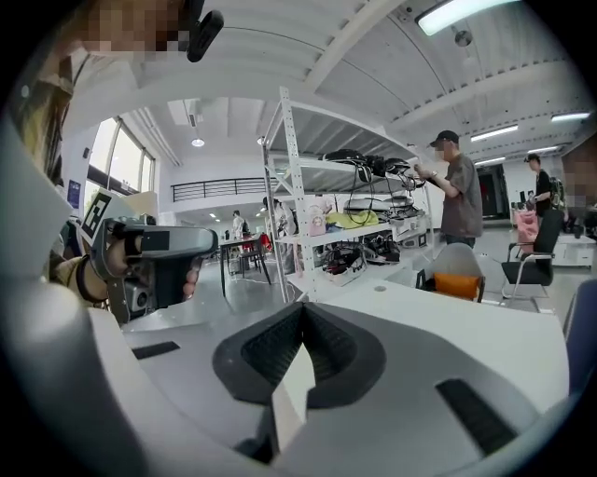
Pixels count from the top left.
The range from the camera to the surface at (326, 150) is 140 centimeters.
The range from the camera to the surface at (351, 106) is 161 centimeters.
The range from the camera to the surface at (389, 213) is 116 centimeters.
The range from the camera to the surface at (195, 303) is 158 centimeters.
